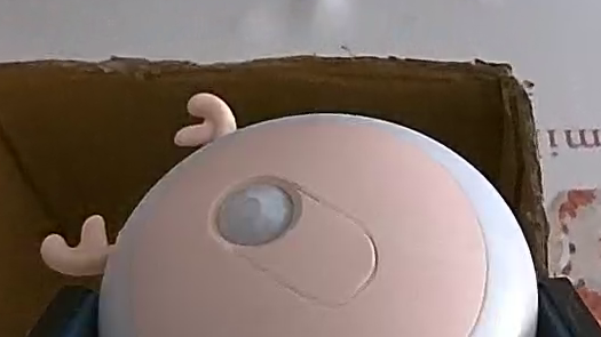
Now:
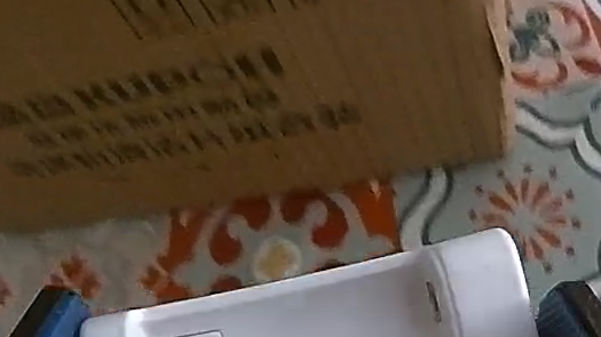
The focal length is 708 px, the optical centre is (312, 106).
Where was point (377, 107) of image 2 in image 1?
out of view
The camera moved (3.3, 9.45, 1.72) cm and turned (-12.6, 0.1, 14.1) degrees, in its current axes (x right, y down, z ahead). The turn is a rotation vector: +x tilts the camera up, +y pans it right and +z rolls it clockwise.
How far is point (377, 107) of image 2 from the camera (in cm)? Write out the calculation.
Match in image 1: out of view, so can't triangulate
Depth: about 22.0 cm
